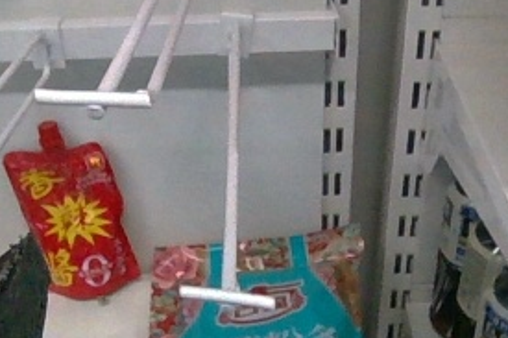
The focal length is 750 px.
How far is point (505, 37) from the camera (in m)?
0.62
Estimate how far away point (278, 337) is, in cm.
60.0
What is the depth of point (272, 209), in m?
0.71
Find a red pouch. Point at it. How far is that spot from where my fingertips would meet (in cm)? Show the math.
Where the fingertips would meet: pixel (345, 272), depth ≈ 10.0 cm
Red pouch: pixel (65, 189), depth ≈ 66.6 cm
Ahead = object depth − fingertip depth = 66.6 − 10.0 = 56.6 cm
Right of the fingertips ≈ -20.0 cm
Down from the fingertips ≈ 5.4 cm
Straight-line distance = √(ahead² + right² + down²) = √(56.6² + (-20.0)² + 5.4²) = 60.3 cm
